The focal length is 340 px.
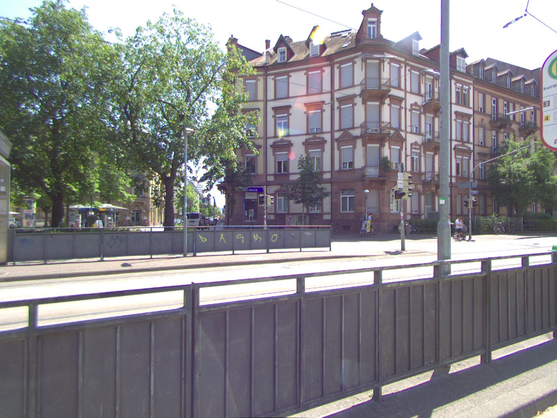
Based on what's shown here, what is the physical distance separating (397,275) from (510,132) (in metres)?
43.1

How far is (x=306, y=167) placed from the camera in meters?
28.8

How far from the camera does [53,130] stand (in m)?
20.3

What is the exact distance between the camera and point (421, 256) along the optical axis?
12468 millimetres

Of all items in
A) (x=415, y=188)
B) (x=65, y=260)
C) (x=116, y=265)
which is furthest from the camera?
(x=415, y=188)

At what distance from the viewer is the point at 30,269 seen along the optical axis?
8107mm

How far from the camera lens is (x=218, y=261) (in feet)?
33.1

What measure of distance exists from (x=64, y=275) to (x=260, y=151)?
2738 cm

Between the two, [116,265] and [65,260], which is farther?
[65,260]

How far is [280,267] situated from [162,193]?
515 inches

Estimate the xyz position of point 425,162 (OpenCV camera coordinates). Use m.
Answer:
(14.43, -4.38, 33.94)

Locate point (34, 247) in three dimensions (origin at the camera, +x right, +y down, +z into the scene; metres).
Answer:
(-6.76, 1.04, 9.42)

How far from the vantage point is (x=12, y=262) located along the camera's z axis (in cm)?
913

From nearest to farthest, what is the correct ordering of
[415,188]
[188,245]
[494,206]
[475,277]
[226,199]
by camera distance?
[475,277] < [188,245] < [415,188] < [226,199] < [494,206]

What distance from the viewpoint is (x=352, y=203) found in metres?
30.6

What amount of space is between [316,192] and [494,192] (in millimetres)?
21365

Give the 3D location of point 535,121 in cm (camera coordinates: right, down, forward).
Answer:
(378, -124, 509)

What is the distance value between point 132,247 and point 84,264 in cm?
194

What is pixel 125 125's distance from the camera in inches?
765

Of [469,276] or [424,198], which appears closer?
[469,276]

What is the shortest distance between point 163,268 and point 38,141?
13348mm

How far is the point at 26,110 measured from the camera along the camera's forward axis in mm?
15780

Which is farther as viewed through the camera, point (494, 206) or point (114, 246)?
point (494, 206)
